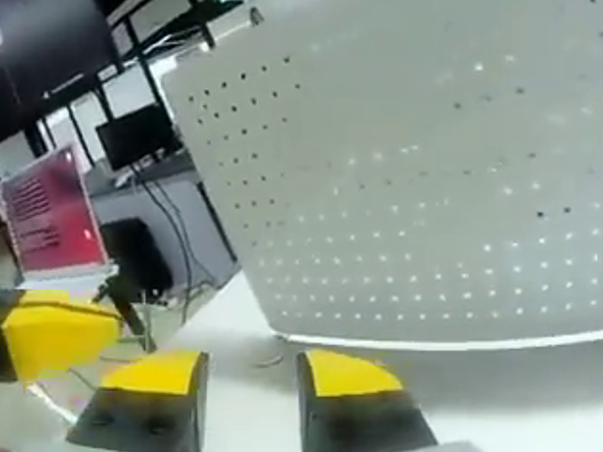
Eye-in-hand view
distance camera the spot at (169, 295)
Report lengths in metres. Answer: 2.655 metres
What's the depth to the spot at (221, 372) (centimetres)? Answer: 51.7 centimetres
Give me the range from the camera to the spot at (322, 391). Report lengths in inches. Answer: 3.4 inches
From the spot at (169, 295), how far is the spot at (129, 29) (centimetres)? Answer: 335.3 centimetres
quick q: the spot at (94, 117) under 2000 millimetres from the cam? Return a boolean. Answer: False
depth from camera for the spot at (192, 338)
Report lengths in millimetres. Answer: 618 millimetres
